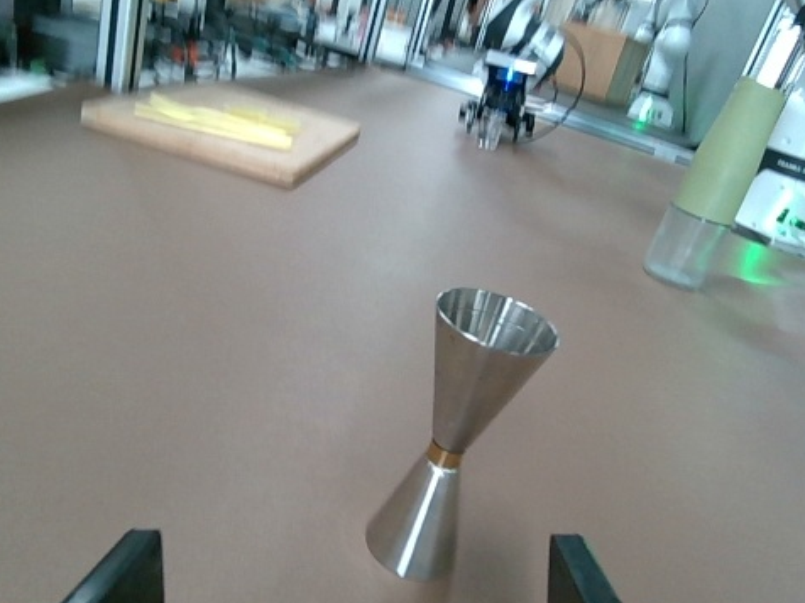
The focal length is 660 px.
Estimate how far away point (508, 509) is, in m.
0.327
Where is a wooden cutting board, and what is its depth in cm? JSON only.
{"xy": [323, 137], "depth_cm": 85.8}
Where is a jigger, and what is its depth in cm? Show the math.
Location: (421, 517)
Edge pixels: (418, 580), (505, 296)
Size in pixels = √((505 − 418)² + (580 − 296)²) = 297 px
Physical size ≈ 12.4 cm
Distance = focal length × physical size ÷ size in pixels = 660 × 12.4 ÷ 297 = 27.6 cm
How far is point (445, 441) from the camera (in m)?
0.264
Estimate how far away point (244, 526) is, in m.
0.271
